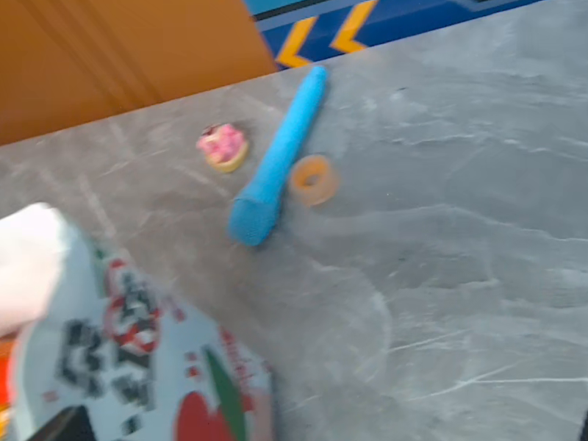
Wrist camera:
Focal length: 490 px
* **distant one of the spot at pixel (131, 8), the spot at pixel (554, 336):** spot at pixel (131, 8)
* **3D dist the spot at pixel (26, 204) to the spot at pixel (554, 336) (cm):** 69.1
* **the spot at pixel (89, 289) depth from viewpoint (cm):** 24.3
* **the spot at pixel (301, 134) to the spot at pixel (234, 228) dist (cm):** 13.1
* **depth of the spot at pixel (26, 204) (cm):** 74.3
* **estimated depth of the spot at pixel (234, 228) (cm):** 51.9
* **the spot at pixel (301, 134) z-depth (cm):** 56.6
